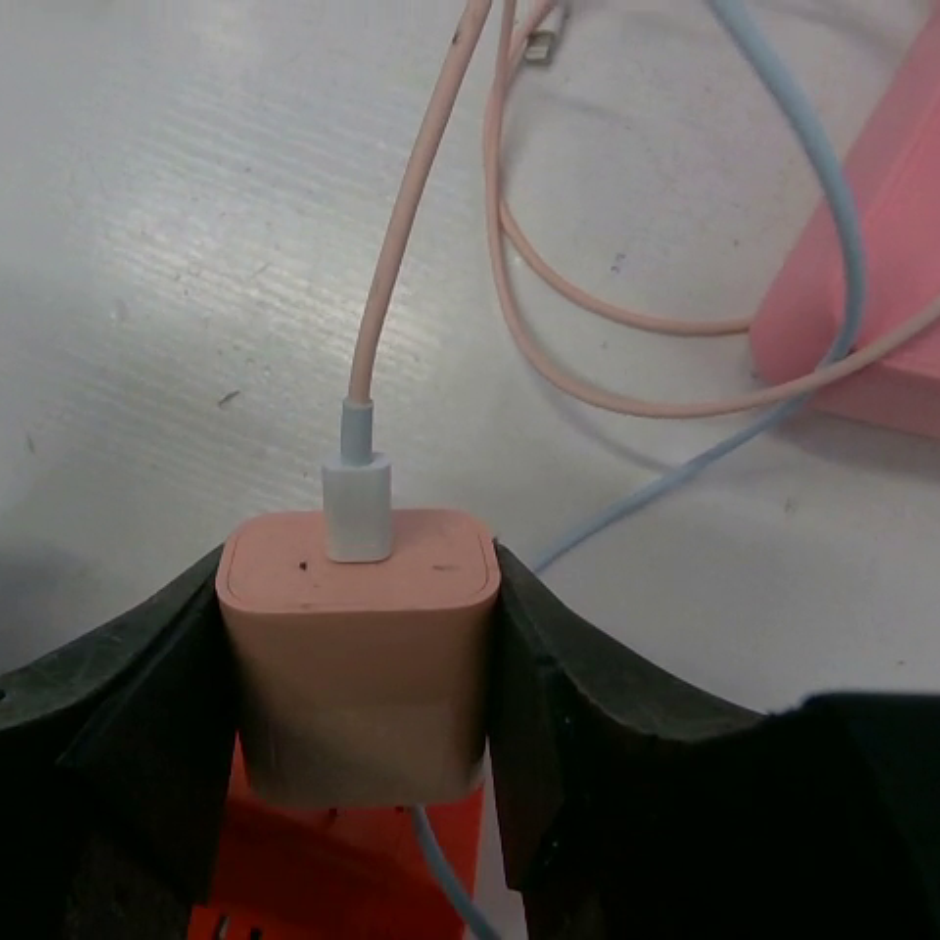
Query: With the gripper opened to 8 cm, will the pink charger plug at (359, 635) fit between the fingers?
Result: Yep
Query: Which of these two is further from the camera: the pink charger plug at (359, 635), the orange-red socket block at (339, 870)? Tell me briefly.
Result: That's the orange-red socket block.
Query: What's the 3D distance the pink charger plug at (359, 635) to the orange-red socket block at (339, 870)? Tell me briefly.
Result: I'd say 5.2 cm.
